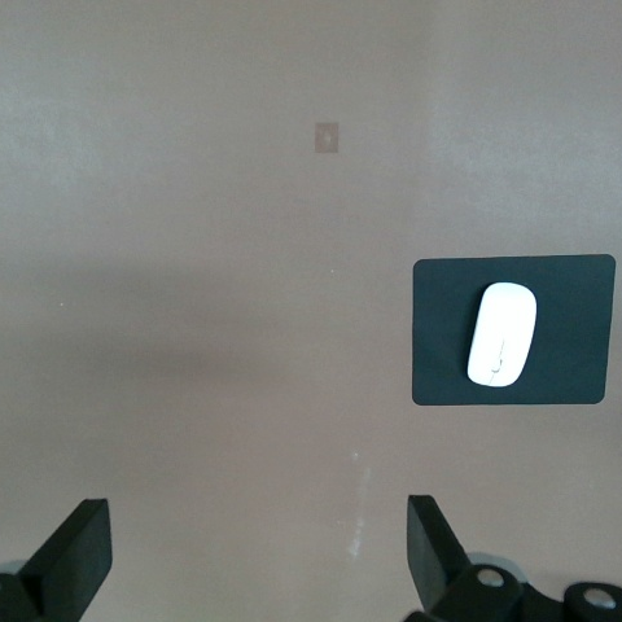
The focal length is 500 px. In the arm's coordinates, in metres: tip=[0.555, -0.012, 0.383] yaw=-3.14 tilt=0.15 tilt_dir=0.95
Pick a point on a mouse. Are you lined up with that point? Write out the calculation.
Mouse: at (506, 320)
Spot straight below the gripper: (315, 299)
Error right in the image ≈ 0.196 m
Error up in the image ≈ -0.019 m
Image right, in the arm's axes = (cos(yaw), sin(yaw)) = (cos(-3.14), sin(-3.14)) = (-1.000, -0.002)
Image up, in the arm's axes = (-sin(yaw), cos(yaw)) = (0.002, -1.000)
Move = error right · image right + error up · image up = 0.196 · (-1.000, -0.002) + (-0.019) · (0.002, -1.000) = (-0.196, 0.019) m
Goal = tip + move = (0.555, -0.012) + (-0.196, 0.019) = (0.359, 0.007) m
Length of the move = √((-0.196)² + 0.019²) = 0.197 m
Lined up (within 0.02 m)? 0.197 ≥ 0.02, so no
